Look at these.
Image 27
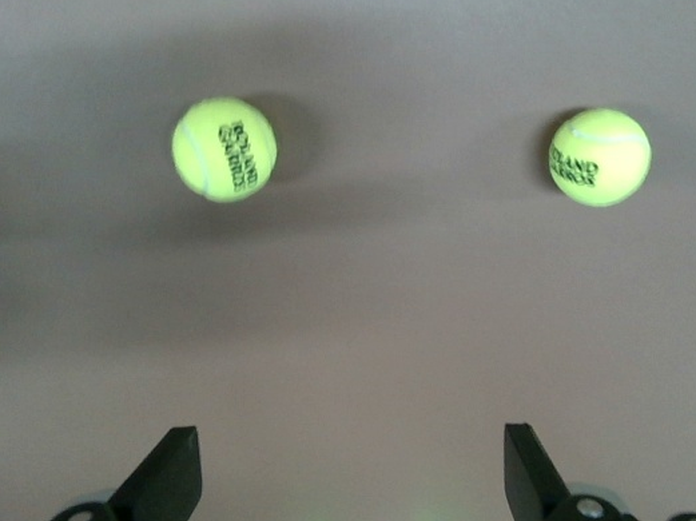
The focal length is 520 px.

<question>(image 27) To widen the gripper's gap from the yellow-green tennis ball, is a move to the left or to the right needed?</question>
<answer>right</answer>
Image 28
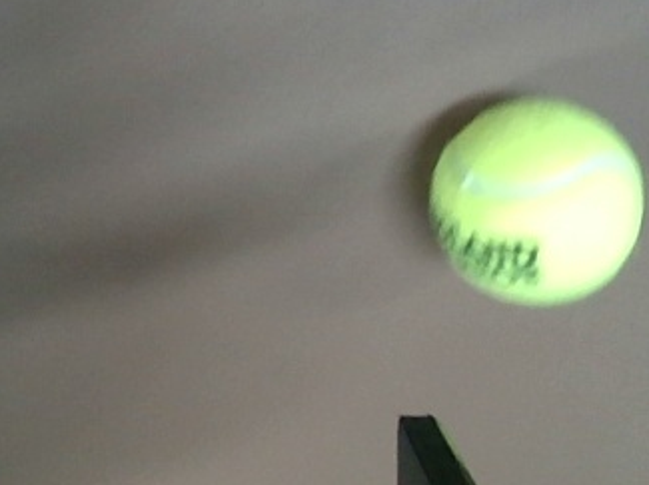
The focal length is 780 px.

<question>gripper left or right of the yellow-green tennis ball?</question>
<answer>left</answer>
